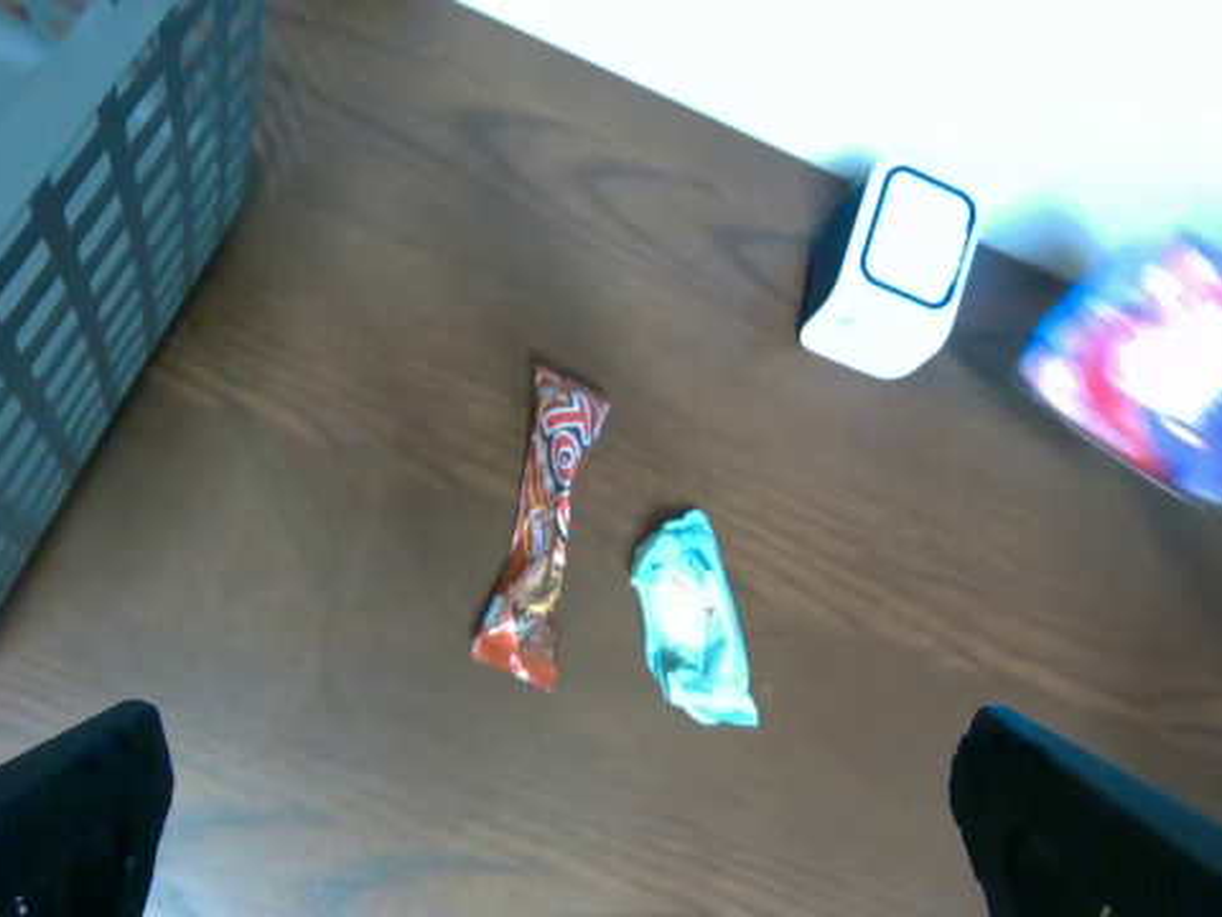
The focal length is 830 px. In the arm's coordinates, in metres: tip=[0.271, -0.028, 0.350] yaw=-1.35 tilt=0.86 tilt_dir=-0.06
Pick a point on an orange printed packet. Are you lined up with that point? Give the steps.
Orange printed packet: at (512, 645)
Where the gripper would land if lowered straight down: (331, 760)
Offset right in the picture ≈ 0.089 m
Offset up in the picture ≈ 0.060 m
Picture right, in the arm's axes = (cos(yaw), sin(yaw)) = (cos(-1.35), sin(-1.35)) = (0.219, -0.976)
Picture up, in the arm's axes = (-sin(yaw), cos(yaw)) = (0.976, 0.219)
Move = offset right × picture right + offset up × picture up = 0.089 × (0.219, -0.976) + 0.060 × (0.976, 0.219) = (0.078, -0.074) m
New position = tip + move = (0.271, -0.028) + (0.078, -0.074) = (0.349, -0.102) m
Distance to move = √(0.078² + (-0.074)²) = 0.108 m
Lined up (within 0.02 m)? 0.108 ≥ 0.02, so no
